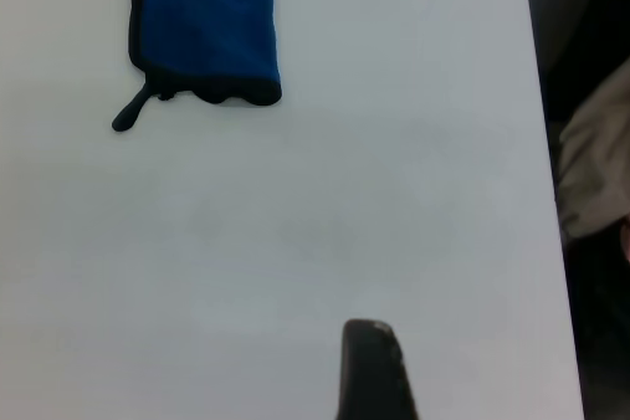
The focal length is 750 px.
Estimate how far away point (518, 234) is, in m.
0.520
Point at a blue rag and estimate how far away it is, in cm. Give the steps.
Position in the image: (200, 35)
Opposite edges: (129, 50), (274, 54)
Size in pixels = sqrt((274 - 129)^2 + (54 - 50)^2) = 145 px
Actual size ≈ 11.0 cm
Distance = focal length * actual size / size in pixels = 750 * 11.0 / 145 = 56.9 cm
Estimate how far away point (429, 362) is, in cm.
48.0
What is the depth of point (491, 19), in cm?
60.2
